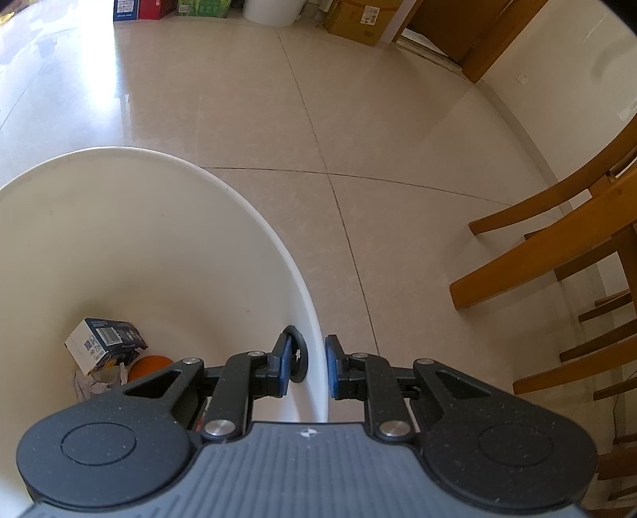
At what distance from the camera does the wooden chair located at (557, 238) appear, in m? 0.308 m
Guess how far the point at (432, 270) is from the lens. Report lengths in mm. 547 mm
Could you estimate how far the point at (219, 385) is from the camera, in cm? 7.4 cm
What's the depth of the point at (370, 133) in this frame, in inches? 26.2 in
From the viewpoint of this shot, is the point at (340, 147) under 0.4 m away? No
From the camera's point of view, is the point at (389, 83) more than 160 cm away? No
